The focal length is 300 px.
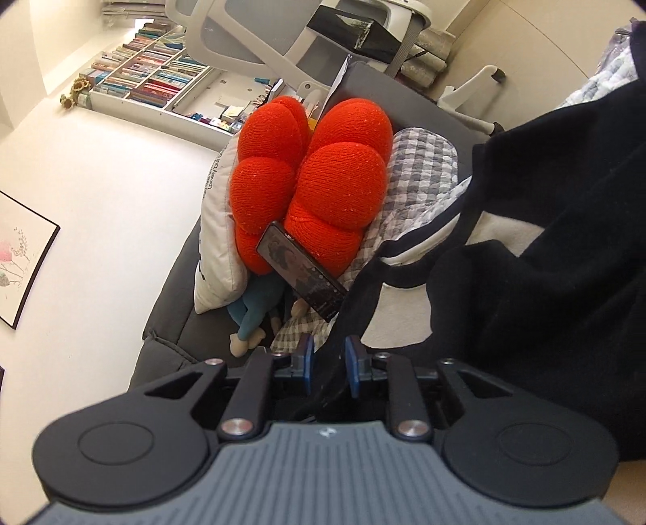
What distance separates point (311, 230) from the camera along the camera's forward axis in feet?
1.36

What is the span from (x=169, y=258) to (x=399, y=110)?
95.3cm

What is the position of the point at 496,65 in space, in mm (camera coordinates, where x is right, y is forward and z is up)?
(700, 875, 831)

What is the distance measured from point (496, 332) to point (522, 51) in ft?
4.01

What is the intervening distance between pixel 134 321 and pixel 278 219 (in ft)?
2.64

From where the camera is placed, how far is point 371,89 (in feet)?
1.82

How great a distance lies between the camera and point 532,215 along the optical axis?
0.442 ft

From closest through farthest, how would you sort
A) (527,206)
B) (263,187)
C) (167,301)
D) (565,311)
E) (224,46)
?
(565,311) → (527,206) → (263,187) → (224,46) → (167,301)

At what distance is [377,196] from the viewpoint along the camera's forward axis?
1.299ft

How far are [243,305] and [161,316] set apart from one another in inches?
13.64

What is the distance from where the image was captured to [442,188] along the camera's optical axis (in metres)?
0.43

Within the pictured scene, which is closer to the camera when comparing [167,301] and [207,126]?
[167,301]

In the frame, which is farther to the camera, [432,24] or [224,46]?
[432,24]

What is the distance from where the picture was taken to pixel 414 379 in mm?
76

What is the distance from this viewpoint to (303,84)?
75.3 centimetres

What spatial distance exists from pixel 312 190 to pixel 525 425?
391mm

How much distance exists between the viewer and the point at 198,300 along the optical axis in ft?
2.51

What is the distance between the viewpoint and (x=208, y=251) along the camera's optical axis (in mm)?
564

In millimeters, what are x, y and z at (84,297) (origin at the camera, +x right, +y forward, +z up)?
(-924, 871, -112)

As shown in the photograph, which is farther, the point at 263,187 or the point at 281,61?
the point at 281,61

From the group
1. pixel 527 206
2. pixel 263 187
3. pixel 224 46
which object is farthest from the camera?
pixel 224 46

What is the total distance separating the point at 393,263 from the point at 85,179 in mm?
1441

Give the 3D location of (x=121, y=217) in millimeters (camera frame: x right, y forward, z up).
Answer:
(-853, 1031, 212)
